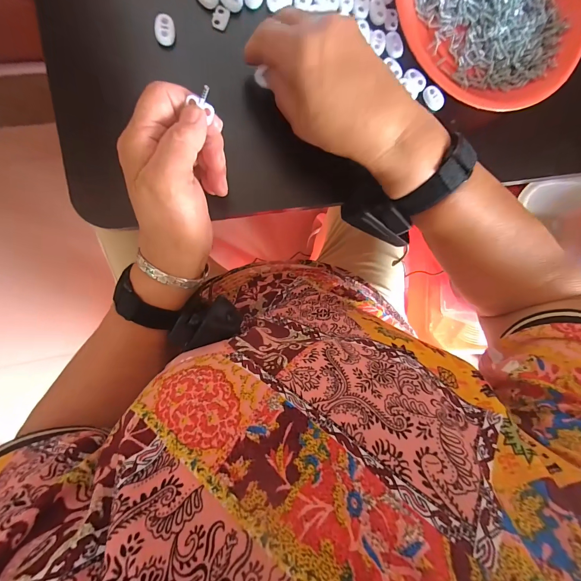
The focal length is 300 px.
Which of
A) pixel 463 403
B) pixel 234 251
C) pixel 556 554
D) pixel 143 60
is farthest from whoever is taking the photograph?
pixel 234 251

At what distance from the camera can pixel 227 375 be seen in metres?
0.189

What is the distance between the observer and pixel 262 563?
0.422ft

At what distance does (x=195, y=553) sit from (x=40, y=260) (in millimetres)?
1292

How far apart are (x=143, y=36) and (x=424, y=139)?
781mm

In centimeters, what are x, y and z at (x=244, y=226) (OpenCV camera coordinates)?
(-15.2, -21.1, 98.1)

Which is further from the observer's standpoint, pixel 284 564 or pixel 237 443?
pixel 237 443

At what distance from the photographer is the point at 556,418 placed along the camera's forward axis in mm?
183

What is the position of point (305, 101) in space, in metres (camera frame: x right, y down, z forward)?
(0.010, -0.131, 0.206)

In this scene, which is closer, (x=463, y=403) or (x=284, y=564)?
(x=284, y=564)

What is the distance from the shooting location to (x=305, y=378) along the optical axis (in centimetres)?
19.2

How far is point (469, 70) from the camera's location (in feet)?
0.950

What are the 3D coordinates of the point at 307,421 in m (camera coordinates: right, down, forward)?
(0.010, 0.073, 0.165)

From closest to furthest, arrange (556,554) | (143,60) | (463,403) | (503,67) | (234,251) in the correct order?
1. (556,554)
2. (463,403)
3. (503,67)
4. (143,60)
5. (234,251)

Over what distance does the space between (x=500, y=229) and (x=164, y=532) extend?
0.288m

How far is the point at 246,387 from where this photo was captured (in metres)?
0.183

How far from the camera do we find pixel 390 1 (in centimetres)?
27.3

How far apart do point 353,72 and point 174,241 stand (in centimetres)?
16.0

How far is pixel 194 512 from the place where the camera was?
0.454 feet

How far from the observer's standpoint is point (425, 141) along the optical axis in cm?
21.0

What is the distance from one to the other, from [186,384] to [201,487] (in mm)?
60

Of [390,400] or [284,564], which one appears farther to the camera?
[390,400]

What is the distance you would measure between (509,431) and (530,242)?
151 millimetres
